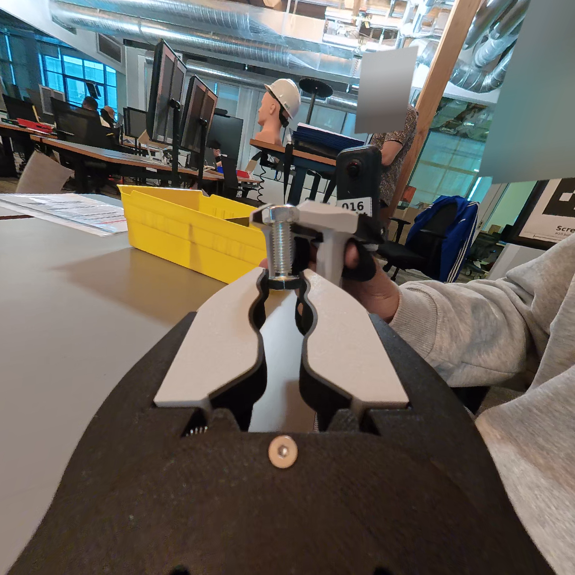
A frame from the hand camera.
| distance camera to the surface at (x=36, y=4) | 450.2cm |
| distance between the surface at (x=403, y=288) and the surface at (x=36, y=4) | 829.5cm |
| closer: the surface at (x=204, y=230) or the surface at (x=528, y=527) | the surface at (x=528, y=527) |
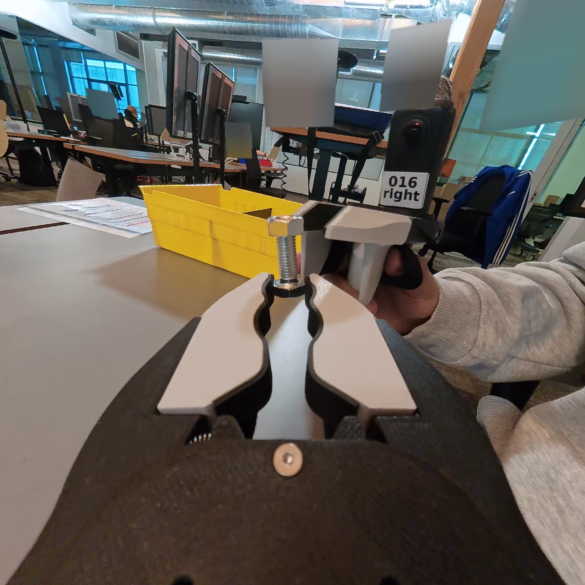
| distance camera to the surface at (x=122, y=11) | 449.1cm |
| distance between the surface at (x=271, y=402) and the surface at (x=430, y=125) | 25.3cm |
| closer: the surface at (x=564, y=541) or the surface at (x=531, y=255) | the surface at (x=564, y=541) |
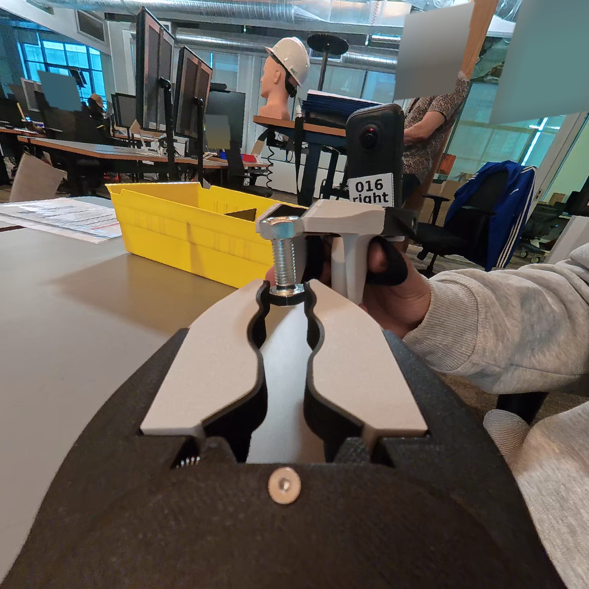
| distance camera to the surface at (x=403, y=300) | 23.6cm |
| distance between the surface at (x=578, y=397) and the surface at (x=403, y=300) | 26.6cm |
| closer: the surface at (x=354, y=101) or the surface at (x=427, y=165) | the surface at (x=354, y=101) |
